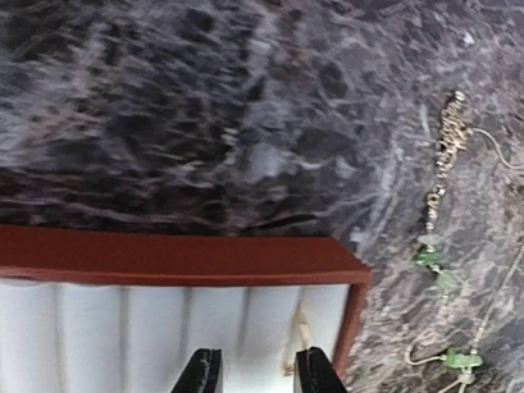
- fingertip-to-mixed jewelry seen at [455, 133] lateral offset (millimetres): right: 64
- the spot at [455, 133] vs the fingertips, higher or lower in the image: higher
